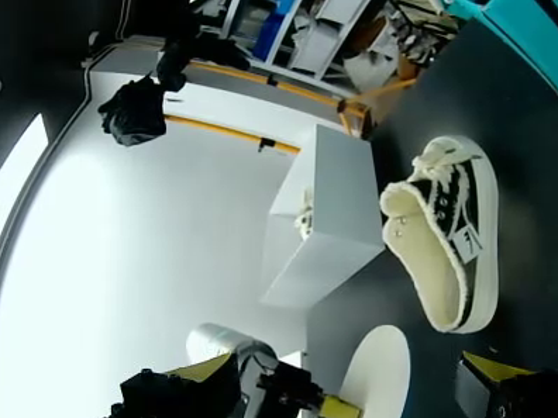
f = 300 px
- Which is the more distant of the spot at pixel (400, 172) and the spot at pixel (162, 286)? Answer in a sentence.
- My answer is the spot at pixel (162, 286).
- What's the range from the camera to the spot at pixel (310, 251)? A rough figure will do. Tell me briefly.
- Somewhere near 52 centimetres.
- Distance from camera: which is greater, the spot at pixel (306, 117) or the spot at pixel (429, 393)? Answer in a sentence.
- The spot at pixel (306, 117) is farther.
- How far is the spot at pixel (162, 286) from the spot at pixel (400, 172)? A rough figure will do. Tell me briefly.
- Roughly 149 centimetres.
- Which is closer to where the photo was taken from, the spot at pixel (436, 193) or the spot at pixel (334, 83)? Answer in a sentence.
- I'd say the spot at pixel (436, 193).
- In three-dimensional space, how far apart are the spot at pixel (334, 83) and the spot at pixel (429, 393)? A rough figure will do. Answer in a sentence.
- My estimate is 262 centimetres.
